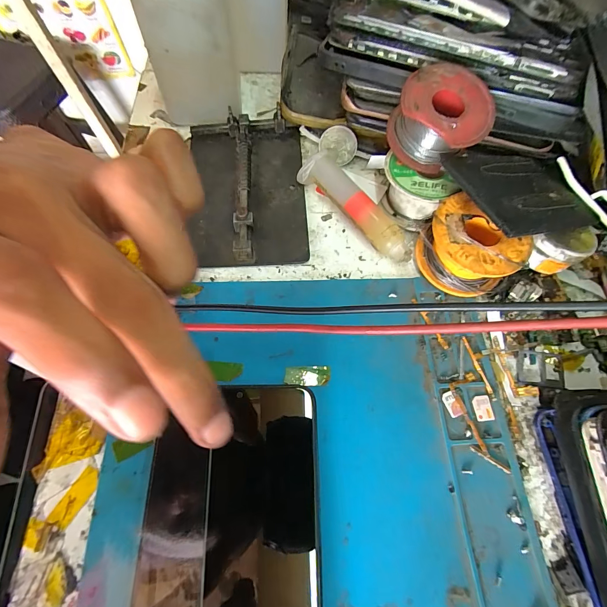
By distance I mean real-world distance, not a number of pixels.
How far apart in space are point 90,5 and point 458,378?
5.070ft

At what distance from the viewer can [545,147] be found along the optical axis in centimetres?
20.9

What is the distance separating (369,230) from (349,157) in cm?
6.8

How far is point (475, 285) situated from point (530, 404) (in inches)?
2.71

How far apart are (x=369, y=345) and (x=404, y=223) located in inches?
3.38

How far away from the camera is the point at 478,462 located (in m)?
0.160

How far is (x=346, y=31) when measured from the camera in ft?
0.672

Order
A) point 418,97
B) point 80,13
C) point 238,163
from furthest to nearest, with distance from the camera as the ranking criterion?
point 80,13 > point 238,163 > point 418,97

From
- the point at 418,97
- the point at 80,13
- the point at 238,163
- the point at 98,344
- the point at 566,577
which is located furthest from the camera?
the point at 80,13

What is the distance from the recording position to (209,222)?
211 millimetres

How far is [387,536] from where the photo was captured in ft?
0.487

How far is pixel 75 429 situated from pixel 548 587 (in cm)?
22.7

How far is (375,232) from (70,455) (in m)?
0.197

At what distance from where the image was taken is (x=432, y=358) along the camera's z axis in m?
0.180

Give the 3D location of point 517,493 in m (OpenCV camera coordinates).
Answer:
(0.101, 0.090, 0.155)

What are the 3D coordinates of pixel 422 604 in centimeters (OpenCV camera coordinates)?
(5.0, 12.7, 13.8)

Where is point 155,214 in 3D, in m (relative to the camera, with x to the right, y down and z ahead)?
(-0.037, -0.022, 0.082)

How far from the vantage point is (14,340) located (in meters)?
0.063

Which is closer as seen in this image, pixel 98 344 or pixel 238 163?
pixel 98 344

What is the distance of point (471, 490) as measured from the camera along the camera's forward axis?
0.510 feet

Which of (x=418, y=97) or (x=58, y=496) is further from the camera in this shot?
(x=418, y=97)

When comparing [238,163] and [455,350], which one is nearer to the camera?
[455,350]

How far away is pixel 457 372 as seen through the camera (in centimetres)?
17.6
